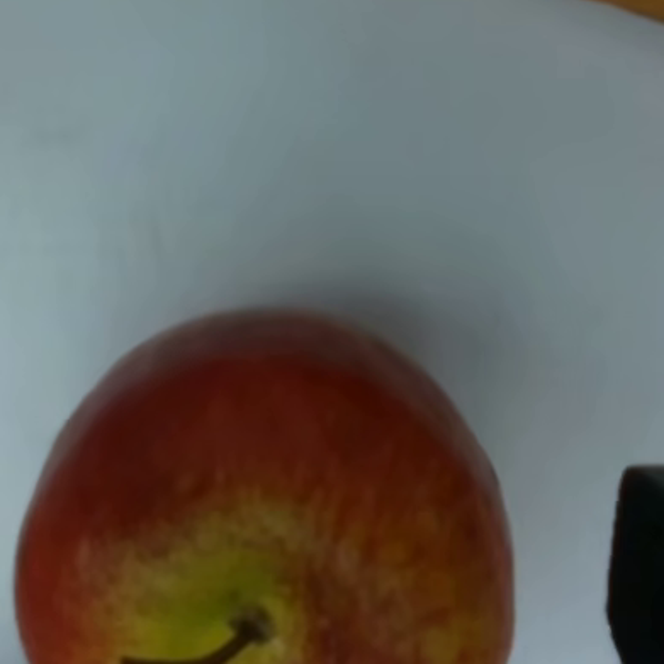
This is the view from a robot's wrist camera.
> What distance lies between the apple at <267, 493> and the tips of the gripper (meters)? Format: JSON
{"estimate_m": 0.028}
